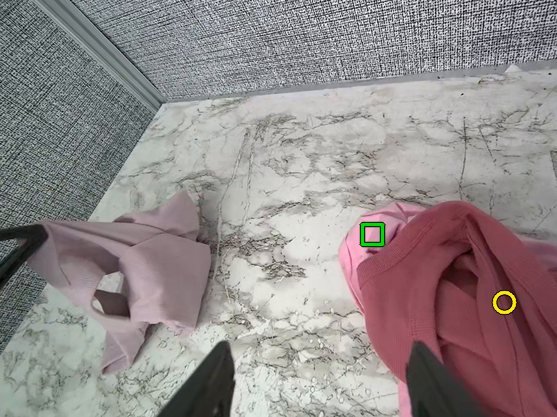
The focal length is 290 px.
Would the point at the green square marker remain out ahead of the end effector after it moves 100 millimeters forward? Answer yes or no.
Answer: yes
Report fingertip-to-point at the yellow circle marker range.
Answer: approximately 157 millimeters
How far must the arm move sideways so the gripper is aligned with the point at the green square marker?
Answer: 57 millimeters to the right
